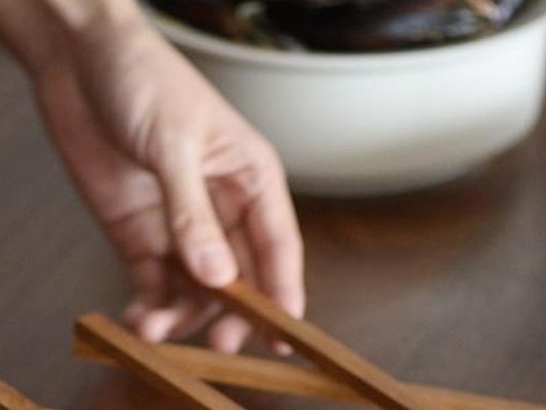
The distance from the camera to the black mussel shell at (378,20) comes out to 103 cm.
